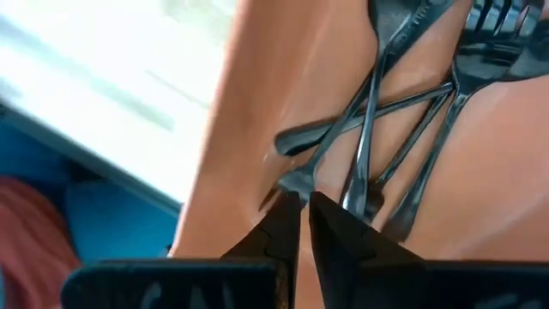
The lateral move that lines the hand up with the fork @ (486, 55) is 78 mm to the right.
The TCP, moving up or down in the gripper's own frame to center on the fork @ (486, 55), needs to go 55 mm up.
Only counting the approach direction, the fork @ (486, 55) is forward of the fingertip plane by 28 mm.
